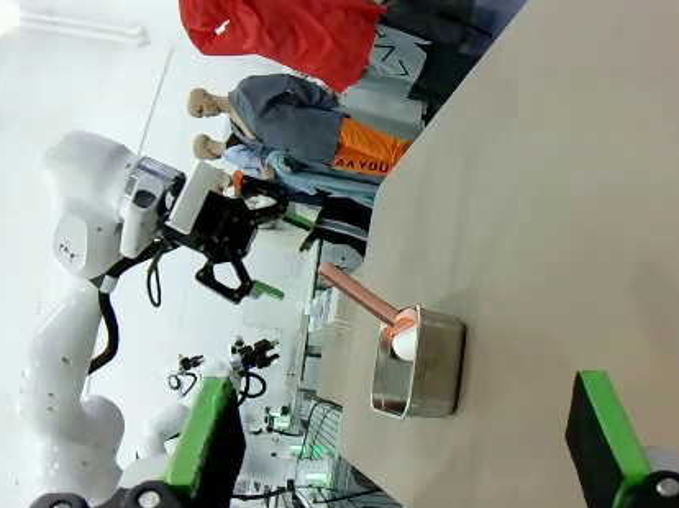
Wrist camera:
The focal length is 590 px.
**Question:** Pick the nearer of the spot at pixel (414, 264) and the spot at pixel (560, 310).
**Answer:** the spot at pixel (560, 310)

**Question:** Pick the nearer of the spot at pixel (458, 362) and the spot at pixel (676, 153).
**Answer:** the spot at pixel (676, 153)

**Question:** Pick the nearer of the spot at pixel (371, 20) and the spot at pixel (12, 366).
**Answer:** the spot at pixel (371, 20)

